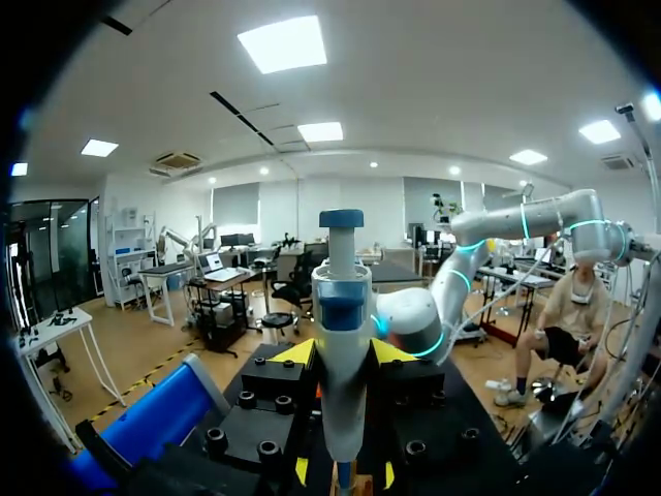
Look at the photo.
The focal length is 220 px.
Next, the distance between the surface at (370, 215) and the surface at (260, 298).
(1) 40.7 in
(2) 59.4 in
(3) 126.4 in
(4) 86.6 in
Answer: 3
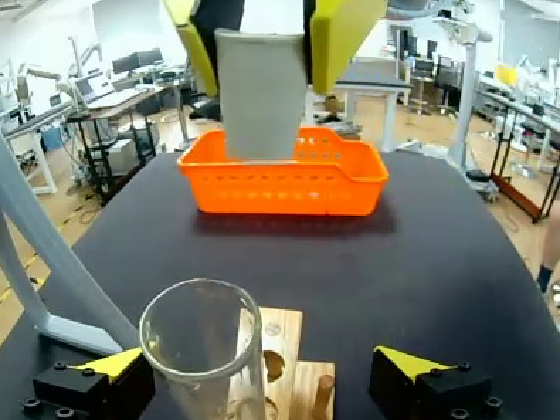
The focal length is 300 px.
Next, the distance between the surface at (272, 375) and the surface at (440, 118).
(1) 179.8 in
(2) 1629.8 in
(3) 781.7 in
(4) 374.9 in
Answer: 1
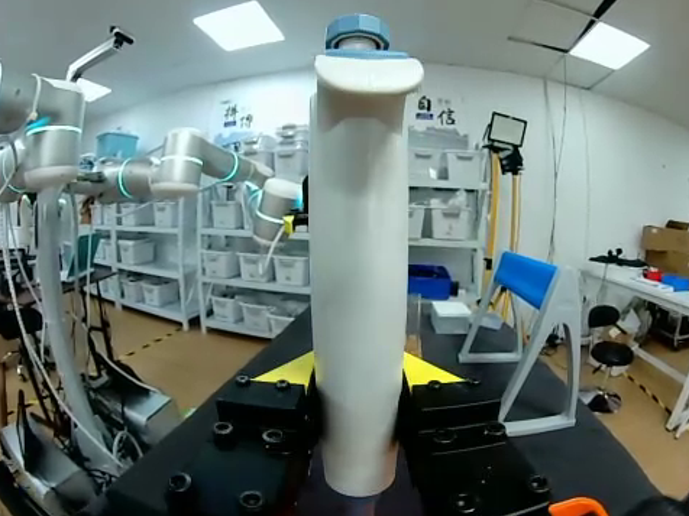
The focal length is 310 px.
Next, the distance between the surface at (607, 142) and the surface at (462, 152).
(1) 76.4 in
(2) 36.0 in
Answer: 1
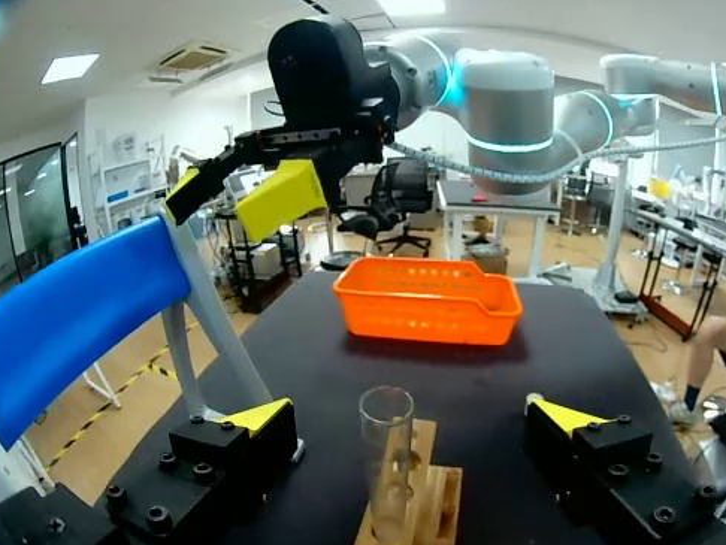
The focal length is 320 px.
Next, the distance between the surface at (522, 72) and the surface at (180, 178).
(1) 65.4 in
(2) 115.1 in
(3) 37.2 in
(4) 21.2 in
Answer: 2
